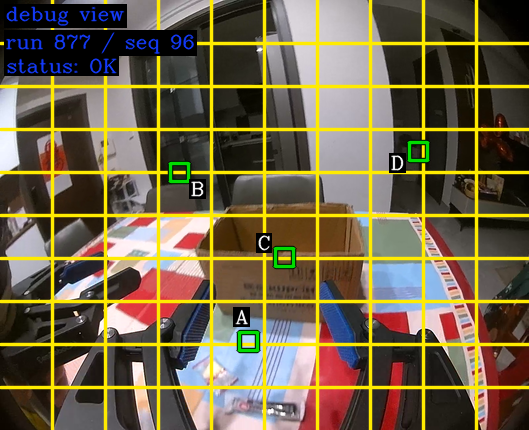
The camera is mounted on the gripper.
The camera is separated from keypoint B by 71.7 inches.
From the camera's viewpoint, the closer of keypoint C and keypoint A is keypoint C.
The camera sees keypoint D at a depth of 98.4 inches.
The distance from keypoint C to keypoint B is 74.6 inches.
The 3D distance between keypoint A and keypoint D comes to 142.7 inches.
